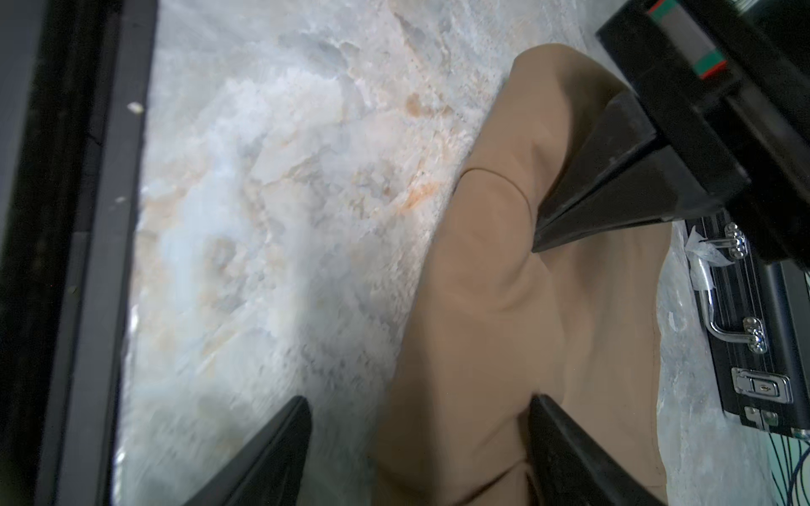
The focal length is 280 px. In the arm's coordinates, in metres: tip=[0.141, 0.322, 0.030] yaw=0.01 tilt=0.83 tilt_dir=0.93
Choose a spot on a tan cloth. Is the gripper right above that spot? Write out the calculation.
Tan cloth: pixel (504, 328)
Where the gripper would land: (399, 406)
Offset right in the picture ~ 0.039 m
Offset up in the picture ~ 0.025 m
Picture right, in the arm's axes = (cos(yaw), sin(yaw)) = (cos(0.01), sin(0.01)) = (1.000, 0.010)
Picture up, in the arm's axes = (-sin(yaw), cos(yaw)) = (-0.010, 1.000)
Move = offset right * picture right + offset up * picture up = 0.039 * (1.000, 0.010) + 0.025 * (-0.010, 1.000) = (0.039, 0.025) m
Target = tip + move = (0.141, 0.322) + (0.039, 0.025) = (0.180, 0.347) m
Distance to move = sqrt(0.039**2 + 0.025**2) = 0.046 m
Lined up (within 0.02 m)? 0.046 >= 0.02, so no
